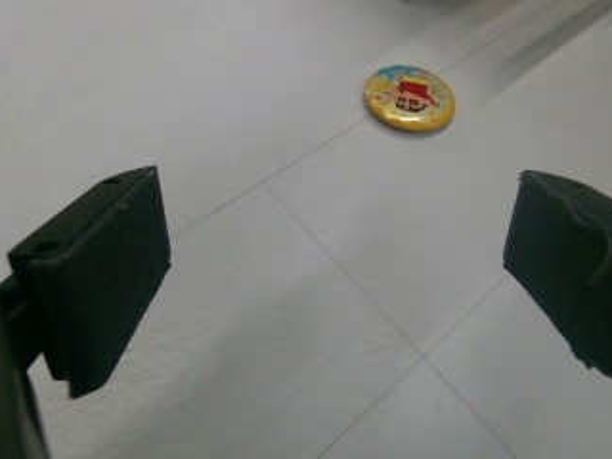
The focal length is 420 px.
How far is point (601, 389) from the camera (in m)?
0.14
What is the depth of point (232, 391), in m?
0.13
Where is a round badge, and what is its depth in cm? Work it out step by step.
Pixel: (410, 96)
Opposite edges: (366, 92), (453, 104)
Size in pixels = √((453 − 366)² + (104 − 92)²) = 88 px
Physical size ≈ 4.1 cm
Distance from the camera = focal length × physical size / size in pixels = 420 × 4.1 / 88 = 19.6 cm
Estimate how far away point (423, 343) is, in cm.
14.5
